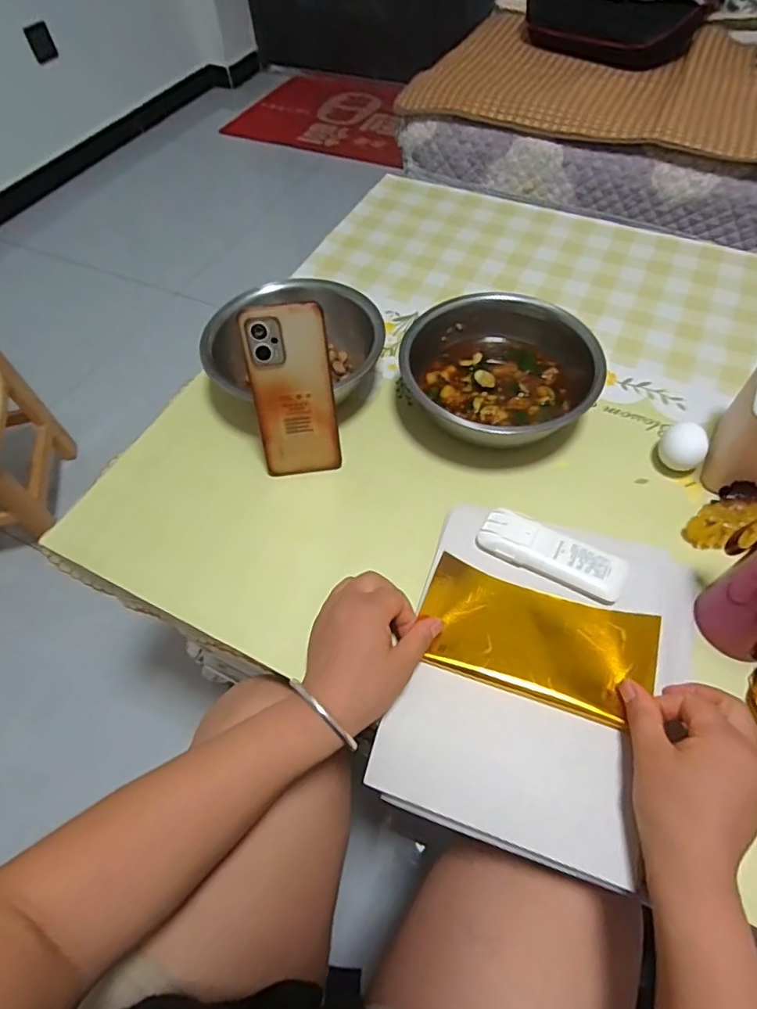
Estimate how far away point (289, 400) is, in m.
0.501
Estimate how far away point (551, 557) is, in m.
0.460
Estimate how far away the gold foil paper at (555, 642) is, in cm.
42.5
